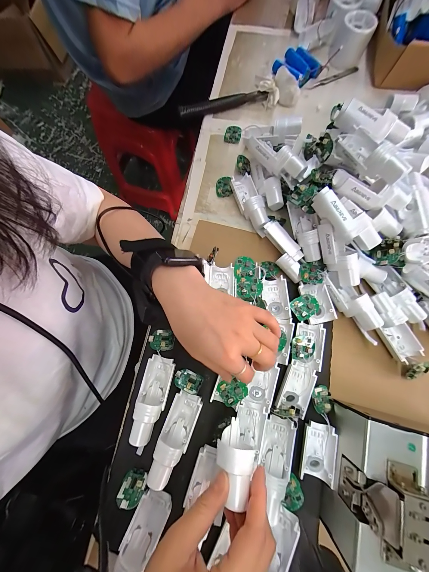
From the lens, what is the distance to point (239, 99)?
0.412 meters

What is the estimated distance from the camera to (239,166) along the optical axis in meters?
0.367

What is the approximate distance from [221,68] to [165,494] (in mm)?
718

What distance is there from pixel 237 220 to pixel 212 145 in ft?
0.519

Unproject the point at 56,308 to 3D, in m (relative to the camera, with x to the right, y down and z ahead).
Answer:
(-0.169, 0.024, 0.236)

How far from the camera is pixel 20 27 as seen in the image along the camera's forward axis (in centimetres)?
118.6

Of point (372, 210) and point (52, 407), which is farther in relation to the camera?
point (372, 210)

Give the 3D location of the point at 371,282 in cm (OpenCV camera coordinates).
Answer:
(21.7, -0.4, 30.6)

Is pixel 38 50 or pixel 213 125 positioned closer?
pixel 213 125

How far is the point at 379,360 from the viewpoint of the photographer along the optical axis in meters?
0.302

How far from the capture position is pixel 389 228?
0.939 feet

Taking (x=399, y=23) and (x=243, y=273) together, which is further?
(x=399, y=23)

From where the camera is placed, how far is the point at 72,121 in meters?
1.318

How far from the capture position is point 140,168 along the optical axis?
1263mm

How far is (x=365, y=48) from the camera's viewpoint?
0.418 m

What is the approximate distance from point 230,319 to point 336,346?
191 millimetres

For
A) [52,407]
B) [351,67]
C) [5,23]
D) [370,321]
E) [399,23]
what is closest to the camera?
[52,407]

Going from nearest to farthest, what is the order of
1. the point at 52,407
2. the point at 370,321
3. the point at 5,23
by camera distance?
the point at 52,407 < the point at 370,321 < the point at 5,23

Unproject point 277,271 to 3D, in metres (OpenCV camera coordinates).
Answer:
(0.093, -0.021, 0.324)

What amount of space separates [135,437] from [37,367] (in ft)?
0.413

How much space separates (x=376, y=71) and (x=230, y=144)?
299 mm

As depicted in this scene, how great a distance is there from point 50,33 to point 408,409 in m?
2.123

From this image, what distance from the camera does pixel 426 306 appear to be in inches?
11.57
